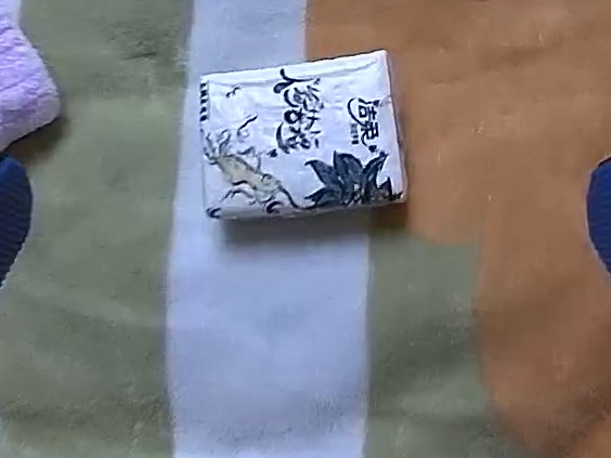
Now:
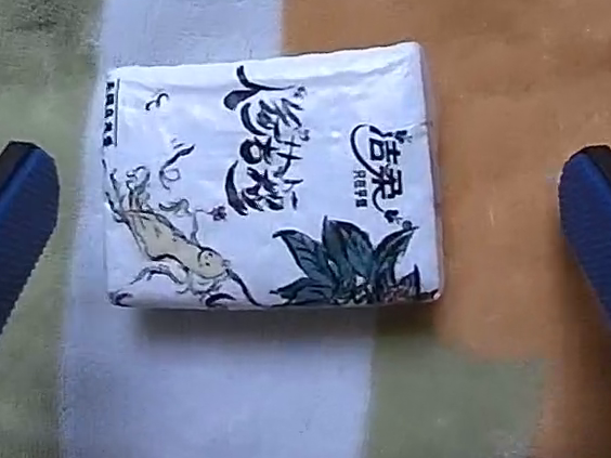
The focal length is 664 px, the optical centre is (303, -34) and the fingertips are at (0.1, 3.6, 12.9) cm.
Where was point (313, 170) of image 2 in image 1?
[327, 125]
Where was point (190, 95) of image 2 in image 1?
[252, 87]
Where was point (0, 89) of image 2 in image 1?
[119, 97]
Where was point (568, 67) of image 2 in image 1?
[484, 63]
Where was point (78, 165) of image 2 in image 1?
[177, 138]
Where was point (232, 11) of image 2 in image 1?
[274, 38]
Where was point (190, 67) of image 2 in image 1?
[252, 71]
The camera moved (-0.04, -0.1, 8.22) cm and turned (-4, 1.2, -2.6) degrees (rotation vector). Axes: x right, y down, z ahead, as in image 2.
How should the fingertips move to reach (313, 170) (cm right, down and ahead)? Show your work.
Match in image 1: (327, 125)
Lens distortion: small
Corrected for the turn = (327, 125) rotated by (4, -1.2, 2.6) degrees = (307, 77)
Disparity in y = 77 − 170 = -93 px
Pixels from centre = 77 − (-34) = 111 px
Depth = (focal length × move down − pixels from centre × move ahead) / disparity = (664 × (-0.1) − 111 × 8.22) / (-93) = (-66.4 − 912.42) / (-93) = -978.82 / (-93) = 10.5 cm
Right of the camera = (x − centre x) × depth / focal length = (313 − 303) × 10.5 / 664 = 0.2 cm
Down from the camera = (y − centre y) × depth / focal length = (170 − (-34)) × 10.5 / 664 = 3.2 cm
Offset = (right, down, depth) − fingertips = (0.2, 3.2, 10.5) − (0.1, 3.6, 12.9) = (0.1, -0.4, -2.4) cm
Is that point where the fingertips would close? yes
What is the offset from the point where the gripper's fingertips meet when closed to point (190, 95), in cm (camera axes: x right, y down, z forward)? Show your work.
Match in image 1: (252, 87)
Lens distortion: small
Corrected for the turn = (252, 87) rotated by (4, -1.2, 2.6) degrees = (234, 37)
Disparity in y = 37 − 95 = -58 px
Pixels from centre = 37 − (-34) = 71 px
Depth = (focal length × move down − pixels from centre × move ahead) / disparity = (664 × (-0.1) − 71 × 8.22) / (-58) = (-66.4 − 583.62) / (-58) = -650.02 / (-58) = 11.2 cm
Right of the camera = (x − centre x) × depth / focal length = (190 − 303) × 11.2 / 664 = -1.9 cm
Down from the camera = (y − centre y) × depth / focal length = (95 − (-34)) × 11.2 / 664 = 2.2 cm
Offset = (right, down, depth) − fingertips = (-1.9, 2.2, 11.2) − (0.1, 3.6, 12.9) = (-2.0, -1.4, -1.7) cm
Is that point where the fingertips would close? no
